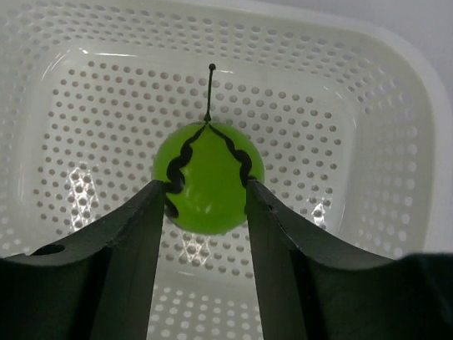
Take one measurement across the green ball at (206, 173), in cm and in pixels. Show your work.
Physical span ≈ 7.2 cm
Edges: (183, 228), (227, 126)
Span in pixels = √((227 − 183)² + (228 − 126)²) = 111 px
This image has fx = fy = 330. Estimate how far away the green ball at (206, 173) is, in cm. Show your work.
Distance = focal length × physical span / span in pixels = 330 × 7.2 / 111 = 21.4 cm
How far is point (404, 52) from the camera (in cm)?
20.1
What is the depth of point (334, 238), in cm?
8.5
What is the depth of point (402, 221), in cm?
21.7
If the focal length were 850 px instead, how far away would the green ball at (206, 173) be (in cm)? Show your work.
Distance = focal length × physical span / span in pixels = 850 × 7.2 / 111 = 55.1 cm
